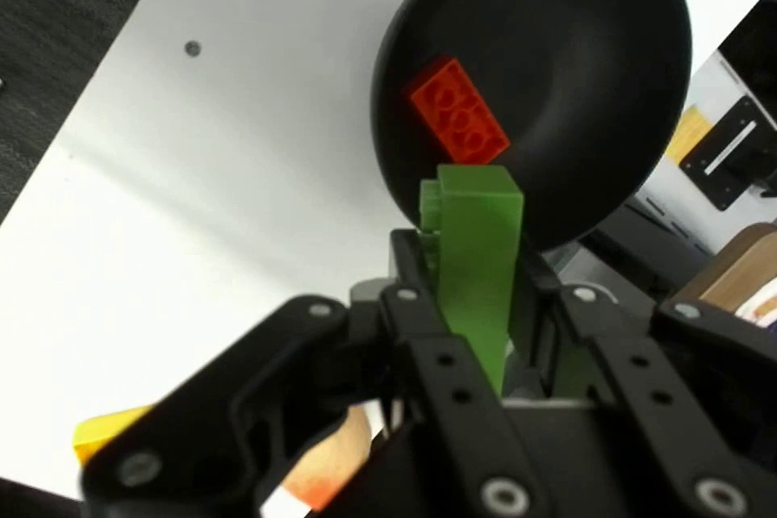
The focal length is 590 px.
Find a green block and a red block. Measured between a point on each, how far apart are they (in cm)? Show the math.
Green block: pixel (481, 223), depth ≈ 16.0 cm
Red block: pixel (458, 110), depth ≈ 32.3 cm
Offset across the image ≈ 7.0 cm
Depth offset = 32.3 - 16.0 = 16.3 cm
Distance = sqrt(offset across the image^2 + depth offset^2) = sqrt(7.0^2 + 16.3^2) = 17.7 cm
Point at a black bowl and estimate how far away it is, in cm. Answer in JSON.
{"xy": [582, 50], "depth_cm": 34.1}
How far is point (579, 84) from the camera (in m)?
0.349
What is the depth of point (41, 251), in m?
0.339
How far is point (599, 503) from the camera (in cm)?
7.7
